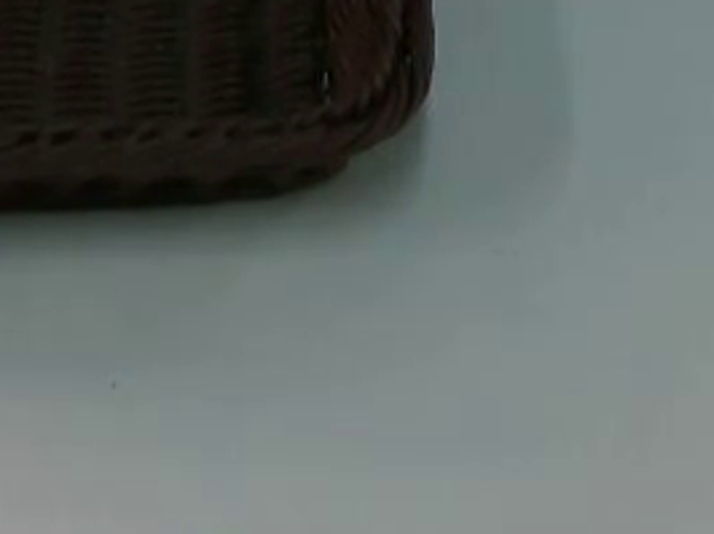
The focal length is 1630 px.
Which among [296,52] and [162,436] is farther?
[296,52]

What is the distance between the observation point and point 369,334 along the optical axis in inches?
18.68

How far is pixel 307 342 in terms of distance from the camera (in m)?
0.47

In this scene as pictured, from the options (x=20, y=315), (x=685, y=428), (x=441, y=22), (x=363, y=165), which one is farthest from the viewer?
(x=441, y=22)

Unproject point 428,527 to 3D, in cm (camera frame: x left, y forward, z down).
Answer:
(-1.9, 43.4, 6.9)

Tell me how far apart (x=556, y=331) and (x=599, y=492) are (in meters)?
0.05

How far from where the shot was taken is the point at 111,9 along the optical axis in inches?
21.63

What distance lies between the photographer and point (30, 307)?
0.49 m

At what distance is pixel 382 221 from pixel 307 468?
9.0 centimetres

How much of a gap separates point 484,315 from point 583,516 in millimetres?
71

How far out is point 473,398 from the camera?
0.46m

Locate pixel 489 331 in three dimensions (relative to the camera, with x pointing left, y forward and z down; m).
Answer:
(-0.038, 0.473, 0.019)

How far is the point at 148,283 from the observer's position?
0.49 meters

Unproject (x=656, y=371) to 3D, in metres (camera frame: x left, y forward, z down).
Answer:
(-0.084, 0.462, 0.029)

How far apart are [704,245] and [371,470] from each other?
0.12m

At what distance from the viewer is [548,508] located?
1.430 feet

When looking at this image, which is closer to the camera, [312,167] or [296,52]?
[312,167]

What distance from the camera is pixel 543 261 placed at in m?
0.49

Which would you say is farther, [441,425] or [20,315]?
[20,315]

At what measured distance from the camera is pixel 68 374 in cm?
47.0

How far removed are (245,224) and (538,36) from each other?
124 mm

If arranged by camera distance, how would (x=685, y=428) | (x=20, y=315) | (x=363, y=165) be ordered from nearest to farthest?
(x=685, y=428) → (x=20, y=315) → (x=363, y=165)

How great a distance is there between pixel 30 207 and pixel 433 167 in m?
0.13
